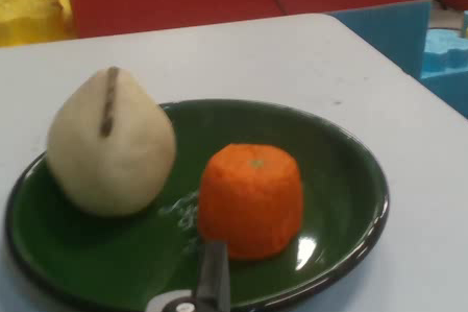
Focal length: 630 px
Does the beige pear measure less than 0.03 m from side to side?
no

Any idea how wide the orange fruit is? A rough figure will do. Answer in a sentence.
For the orange fruit, the width is 0.06 m.

How far is the orange fruit at (250,195) from the beige pear at (112,138)? A rough figure will do. Answer in a sentence.
The distance from the orange fruit at (250,195) to the beige pear at (112,138) is 0.09 m.

Give me the range from the camera to the beige pear. A rough figure will do. Answer in a sentence.
The distance from the camera to the beige pear comes out to 0.36 m.

